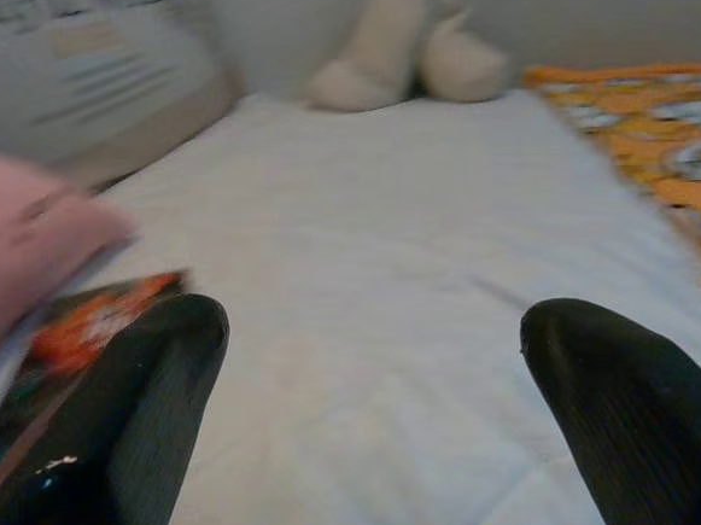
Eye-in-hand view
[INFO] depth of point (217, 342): 0.097 m
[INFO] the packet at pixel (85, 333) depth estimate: 0.451 m
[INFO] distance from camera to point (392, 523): 0.294 m
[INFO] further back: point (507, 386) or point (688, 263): point (688, 263)
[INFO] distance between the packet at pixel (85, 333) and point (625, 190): 0.659 m
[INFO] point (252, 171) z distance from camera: 0.845 m
